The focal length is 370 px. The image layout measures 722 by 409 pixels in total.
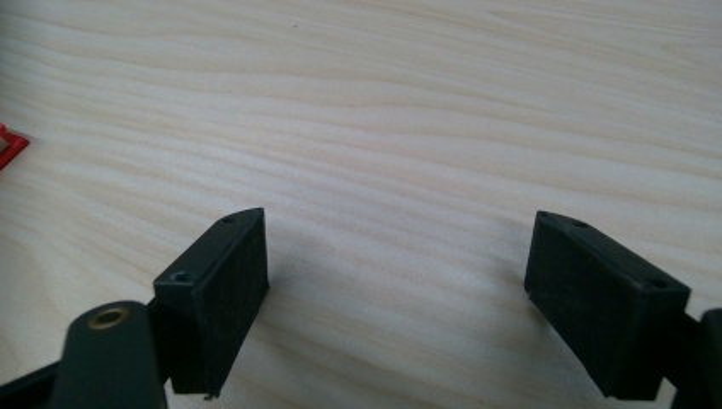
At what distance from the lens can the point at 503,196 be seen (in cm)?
11.8

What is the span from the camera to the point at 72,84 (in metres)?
0.143

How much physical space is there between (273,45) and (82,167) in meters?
0.085

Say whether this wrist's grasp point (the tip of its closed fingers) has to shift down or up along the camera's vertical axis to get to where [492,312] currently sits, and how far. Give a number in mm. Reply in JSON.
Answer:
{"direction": "down", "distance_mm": 21}

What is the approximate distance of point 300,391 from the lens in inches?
3.53

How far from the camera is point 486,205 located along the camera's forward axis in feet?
0.382

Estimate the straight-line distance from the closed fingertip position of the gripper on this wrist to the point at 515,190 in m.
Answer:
0.044

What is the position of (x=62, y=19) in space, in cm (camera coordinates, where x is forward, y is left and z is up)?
(16.3, 13.2, 8.3)

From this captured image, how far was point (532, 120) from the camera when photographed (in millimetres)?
135

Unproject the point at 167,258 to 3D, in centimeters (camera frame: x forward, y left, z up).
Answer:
(10.7, 5.6, -1.5)

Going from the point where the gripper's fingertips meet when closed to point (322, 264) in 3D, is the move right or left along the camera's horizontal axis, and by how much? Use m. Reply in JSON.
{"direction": "left", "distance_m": 0.020}

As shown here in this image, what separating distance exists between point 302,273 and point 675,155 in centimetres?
13.2

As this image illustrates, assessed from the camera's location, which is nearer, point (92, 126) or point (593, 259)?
point (593, 259)

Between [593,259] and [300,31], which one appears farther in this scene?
[300,31]

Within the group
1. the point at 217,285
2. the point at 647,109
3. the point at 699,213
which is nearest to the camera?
the point at 217,285

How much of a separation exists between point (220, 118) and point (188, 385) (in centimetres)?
9.7

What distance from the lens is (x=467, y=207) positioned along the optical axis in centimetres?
11.6

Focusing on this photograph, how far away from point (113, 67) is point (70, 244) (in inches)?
3.12

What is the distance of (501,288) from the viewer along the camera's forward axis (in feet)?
0.337

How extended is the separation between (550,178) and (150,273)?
0.417 feet

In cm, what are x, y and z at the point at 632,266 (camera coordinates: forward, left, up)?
(6.5, -4.8, -1.1)

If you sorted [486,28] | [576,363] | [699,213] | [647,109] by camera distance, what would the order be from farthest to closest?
[486,28], [647,109], [699,213], [576,363]

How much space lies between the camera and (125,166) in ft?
0.405

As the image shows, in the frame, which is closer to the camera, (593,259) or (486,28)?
(593,259)

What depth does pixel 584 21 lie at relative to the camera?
0.541ft

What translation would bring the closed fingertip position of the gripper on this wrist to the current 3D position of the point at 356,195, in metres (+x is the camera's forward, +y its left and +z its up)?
(0.006, 0.010, 0.012)
